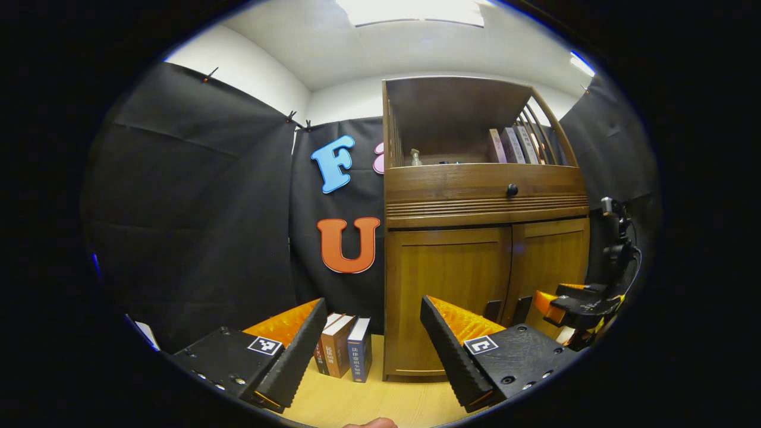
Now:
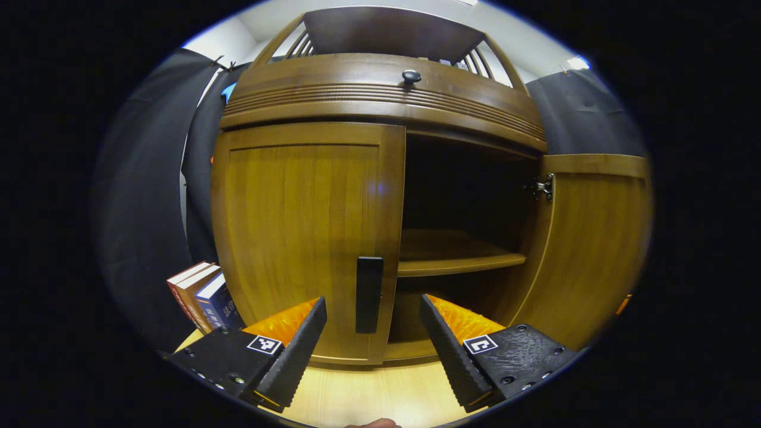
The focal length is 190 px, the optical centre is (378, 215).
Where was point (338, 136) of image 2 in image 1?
[477, 237]
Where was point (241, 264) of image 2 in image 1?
[401, 317]
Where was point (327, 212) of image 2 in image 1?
[470, 281]
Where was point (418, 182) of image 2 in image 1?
hidden
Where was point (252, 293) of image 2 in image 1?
[402, 335]
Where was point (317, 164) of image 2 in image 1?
[466, 255]
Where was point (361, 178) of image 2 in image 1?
[489, 260]
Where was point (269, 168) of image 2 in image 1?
[435, 258]
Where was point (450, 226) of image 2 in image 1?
hidden
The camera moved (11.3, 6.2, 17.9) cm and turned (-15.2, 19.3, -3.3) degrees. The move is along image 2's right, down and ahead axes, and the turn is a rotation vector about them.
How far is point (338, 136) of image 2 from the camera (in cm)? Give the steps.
Same point in image 1: (477, 237)
Lens distortion: too large to triangulate
Depth ≈ 19.3 cm
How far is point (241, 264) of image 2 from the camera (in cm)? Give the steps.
Same point in image 1: (401, 317)
Lens distortion: too large to triangulate
Depth ≈ 22.0 cm
